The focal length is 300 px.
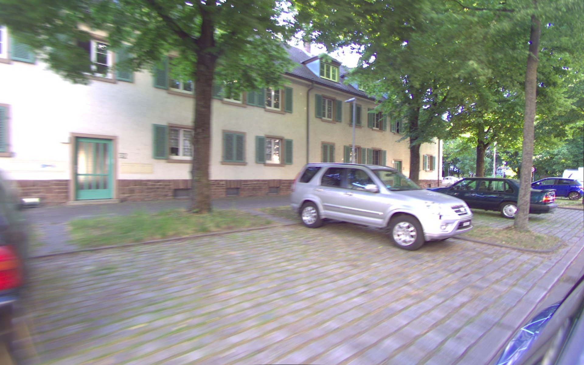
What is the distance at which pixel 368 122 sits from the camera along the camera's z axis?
2159 centimetres

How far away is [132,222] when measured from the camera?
22.5 ft

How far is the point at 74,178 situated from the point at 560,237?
14.3 m

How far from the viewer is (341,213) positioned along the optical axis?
280 inches

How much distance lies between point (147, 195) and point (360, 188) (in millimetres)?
8971

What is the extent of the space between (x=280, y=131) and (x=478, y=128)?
16072mm

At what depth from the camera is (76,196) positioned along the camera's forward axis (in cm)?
1068

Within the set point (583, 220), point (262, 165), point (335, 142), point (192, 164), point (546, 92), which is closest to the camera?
point (192, 164)

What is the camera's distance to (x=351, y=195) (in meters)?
6.83

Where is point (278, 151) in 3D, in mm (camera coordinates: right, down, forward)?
(-529, -1486, 16656)

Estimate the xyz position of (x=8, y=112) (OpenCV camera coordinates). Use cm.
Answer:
(-868, -200, 940)

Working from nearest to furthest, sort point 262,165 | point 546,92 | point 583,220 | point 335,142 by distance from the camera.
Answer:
point 583,220 < point 546,92 < point 262,165 < point 335,142

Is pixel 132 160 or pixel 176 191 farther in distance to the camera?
pixel 176 191

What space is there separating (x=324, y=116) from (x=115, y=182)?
12164mm

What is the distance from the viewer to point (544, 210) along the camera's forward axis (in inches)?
402

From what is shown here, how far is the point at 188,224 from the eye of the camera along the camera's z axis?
22.3 ft

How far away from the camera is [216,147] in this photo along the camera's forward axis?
550 inches

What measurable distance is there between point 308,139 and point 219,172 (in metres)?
5.94

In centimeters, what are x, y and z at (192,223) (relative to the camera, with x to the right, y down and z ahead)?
(-223, 99, 705)

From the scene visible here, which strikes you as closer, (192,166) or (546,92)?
(192,166)

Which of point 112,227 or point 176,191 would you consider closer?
point 112,227

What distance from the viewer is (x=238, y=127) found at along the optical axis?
14.7m

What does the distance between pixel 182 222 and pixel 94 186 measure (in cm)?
631
